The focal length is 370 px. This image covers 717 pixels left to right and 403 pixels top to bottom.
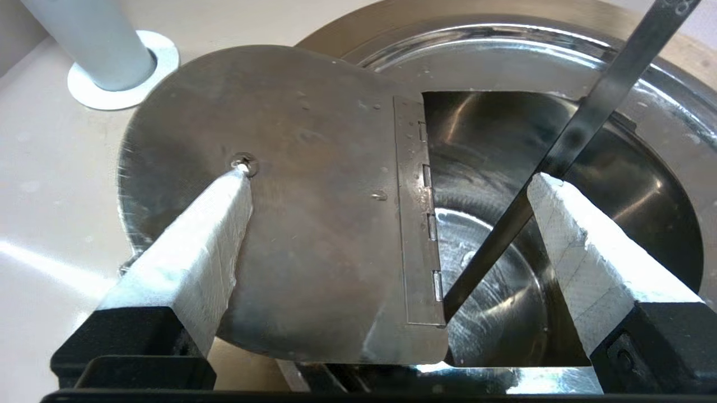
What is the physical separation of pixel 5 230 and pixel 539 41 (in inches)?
11.23

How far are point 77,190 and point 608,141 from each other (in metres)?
0.264

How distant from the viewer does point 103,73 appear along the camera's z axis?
18.1 cm

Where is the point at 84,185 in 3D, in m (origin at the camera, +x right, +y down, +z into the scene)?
(-0.132, -0.010, 0.173)

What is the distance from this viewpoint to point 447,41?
20.4 centimetres

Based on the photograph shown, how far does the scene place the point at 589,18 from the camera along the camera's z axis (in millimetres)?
211

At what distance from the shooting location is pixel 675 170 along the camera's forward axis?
169mm

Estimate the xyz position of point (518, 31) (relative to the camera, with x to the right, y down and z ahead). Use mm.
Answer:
(91, -100, 206)

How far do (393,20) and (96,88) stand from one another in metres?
0.167

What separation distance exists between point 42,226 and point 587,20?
0.305 metres

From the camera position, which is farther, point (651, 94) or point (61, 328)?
point (651, 94)

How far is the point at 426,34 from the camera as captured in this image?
20.3 cm

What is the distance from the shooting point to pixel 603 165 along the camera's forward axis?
19.0 centimetres

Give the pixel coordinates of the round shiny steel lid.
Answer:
(269, 207)

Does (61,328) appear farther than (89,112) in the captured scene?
No

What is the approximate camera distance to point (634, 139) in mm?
179

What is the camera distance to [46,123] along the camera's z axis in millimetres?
189
